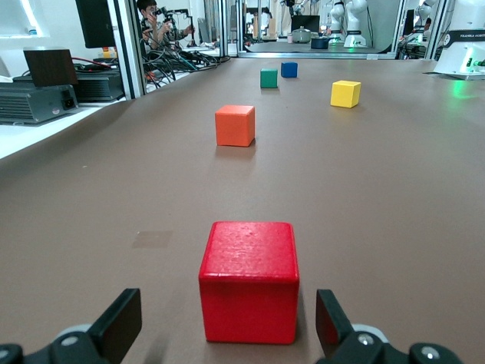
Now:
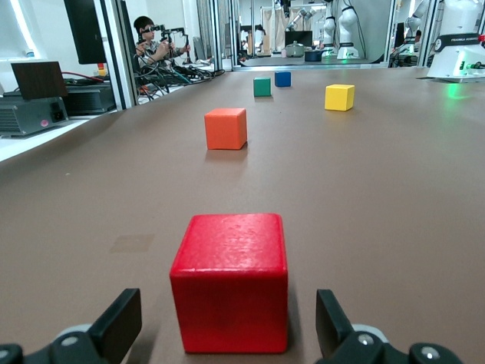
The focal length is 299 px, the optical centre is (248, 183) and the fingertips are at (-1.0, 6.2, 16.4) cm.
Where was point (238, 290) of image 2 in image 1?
[255, 292]
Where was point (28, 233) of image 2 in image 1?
[53, 225]
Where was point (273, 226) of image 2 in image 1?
[286, 235]
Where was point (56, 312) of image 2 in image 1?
[90, 302]
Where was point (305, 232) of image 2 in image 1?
[310, 234]
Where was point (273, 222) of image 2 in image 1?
[285, 231]
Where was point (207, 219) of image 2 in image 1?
[227, 225]
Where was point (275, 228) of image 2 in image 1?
[288, 237]
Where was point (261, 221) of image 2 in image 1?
[274, 230]
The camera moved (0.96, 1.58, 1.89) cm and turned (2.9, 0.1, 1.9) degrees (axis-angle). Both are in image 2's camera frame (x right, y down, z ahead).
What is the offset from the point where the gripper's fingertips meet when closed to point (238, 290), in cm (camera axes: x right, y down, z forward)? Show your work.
Match in image 1: (255, 292)
Lens distortion: small
With the camera's turn undone = (255, 292) rotated by (-2.9, -0.1, -1.9) degrees = (259, 309)
Parallax in x = 259 − 238 = 21 px
Pixels from centre = 259 − 248 = 11 px
Depth = (focal length × move right − pixels from centre × move ahead) / parallax = (299 × 0.96 − 11 × 1.89) / 21 = (287.04 − 20.79) / 21 = 266.25 / 21 = 12.7 cm
Right of the camera = (x − centre x) × depth / focal length = (238 − 248) × 12.7 / 299 = -0.4 cm
Down from the camera = (y − centre y) × depth / focal length = (290 − 183) × 12.7 / 299 = 4.5 cm
From the fingertips = (right, down, depth) − fingertips = (-0.4, 4.5, 12.7) − (-1.0, 6.2, 16.4) = (0.6, -1.7, -3.7) cm
Between the fingers? no
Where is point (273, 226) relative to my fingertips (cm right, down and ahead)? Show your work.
Match in image 1: (286, 235)
Lens distortion: small
With the camera's turn undone = (286, 235) rotated by (-2.9, -0.1, -1.9) degrees = (288, 249)
Parallax in y = 249 − 226 = 23 px
Pixels from centre = 249 − 183 = 66 px
Depth = (focal length × move down − pixels from centre × move ahead) / parallax = (299 × 1.58 − 66 × 1.89) / 23 = (472.42 − 124.74) / 23 = 347.68 / 23 = 15.1 cm
Right of the camera = (x − centre x) × depth / focal length = (273 − 248) × 15.1 / 299 = 1.3 cm
Down from the camera = (y − centre y) × depth / focal length = (226 − 183) × 15.1 / 299 = 2.2 cm
From the fingertips = (right, down, depth) − fingertips = (1.3, 2.2, 15.1) − (-1.0, 6.2, 16.4) = (2.3, -4.0, -1.3) cm
Between the fingers? no
